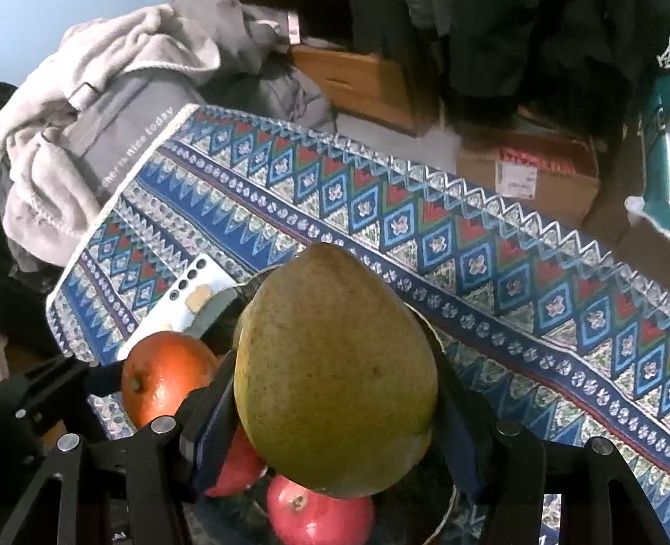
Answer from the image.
How far does the camera sit from pixel (257, 308)?

The depth of pixel (257, 308) is 10.0 cm.

Estimate depth: pixel (586, 373).

The camera depth at pixel (586, 373) is 17.5 cm.

Range to pixel (343, 58)?

The camera depth at pixel (343, 58) is 66.1 cm.

Give me the depth of pixel (203, 354).

In camera coordinates, pixel (203, 354) has a depth of 16.1 cm.

